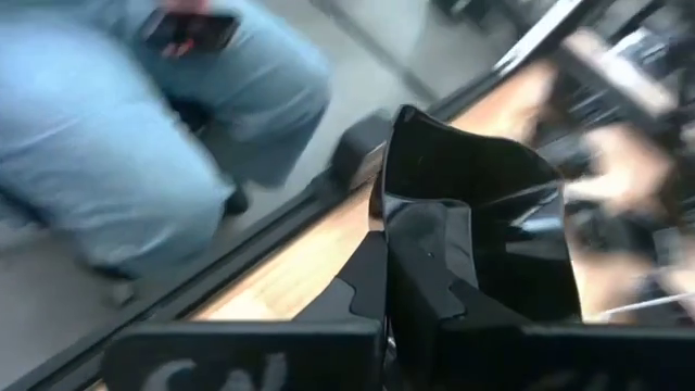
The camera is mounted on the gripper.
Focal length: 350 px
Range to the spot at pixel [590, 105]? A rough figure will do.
18 in
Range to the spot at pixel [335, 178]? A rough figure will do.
11 in
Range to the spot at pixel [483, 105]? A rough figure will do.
17 in
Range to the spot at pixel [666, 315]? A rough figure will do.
13 in
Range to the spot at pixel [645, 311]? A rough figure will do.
13 in
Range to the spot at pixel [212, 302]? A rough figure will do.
8 in
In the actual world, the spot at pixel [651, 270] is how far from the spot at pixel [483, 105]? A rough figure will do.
10 in
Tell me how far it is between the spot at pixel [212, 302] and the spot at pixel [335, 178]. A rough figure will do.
5 in
